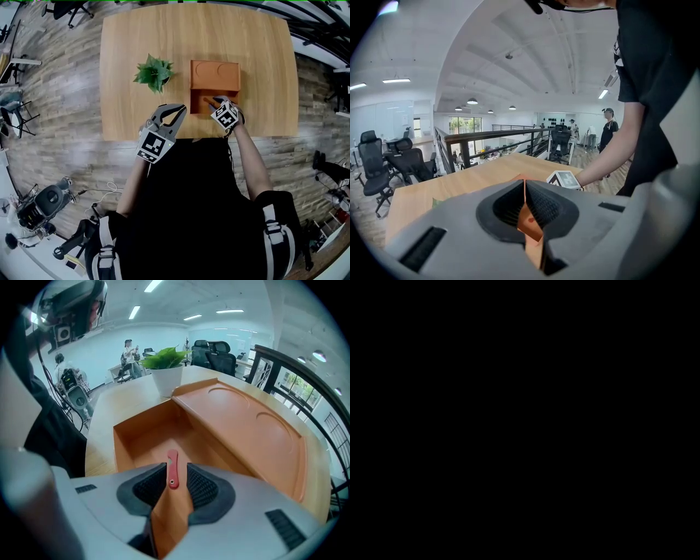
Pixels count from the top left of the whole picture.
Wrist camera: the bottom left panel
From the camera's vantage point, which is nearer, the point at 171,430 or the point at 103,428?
the point at 171,430

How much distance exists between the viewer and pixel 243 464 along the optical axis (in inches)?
2.90

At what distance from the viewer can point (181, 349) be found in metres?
4.338

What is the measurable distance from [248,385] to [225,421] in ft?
1.659

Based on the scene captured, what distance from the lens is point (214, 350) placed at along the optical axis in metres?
0.791

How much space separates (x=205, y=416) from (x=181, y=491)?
0.123 m

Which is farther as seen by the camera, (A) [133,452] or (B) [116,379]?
(B) [116,379]

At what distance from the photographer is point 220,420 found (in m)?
0.112

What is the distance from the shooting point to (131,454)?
0.148 meters

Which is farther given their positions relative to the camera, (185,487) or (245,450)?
(185,487)

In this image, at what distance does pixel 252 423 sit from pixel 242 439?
1.71 inches

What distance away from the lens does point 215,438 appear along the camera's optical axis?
10.2cm

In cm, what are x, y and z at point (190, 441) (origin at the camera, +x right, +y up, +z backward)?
(3.0, -3.9, -16.2)

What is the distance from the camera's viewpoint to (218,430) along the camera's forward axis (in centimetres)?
10.1

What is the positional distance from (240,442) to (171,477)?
0.372ft

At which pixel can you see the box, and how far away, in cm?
(128,438), 15.9 cm

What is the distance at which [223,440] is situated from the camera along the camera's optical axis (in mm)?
93

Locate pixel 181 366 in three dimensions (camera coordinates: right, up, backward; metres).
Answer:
(0.017, 0.168, -0.223)
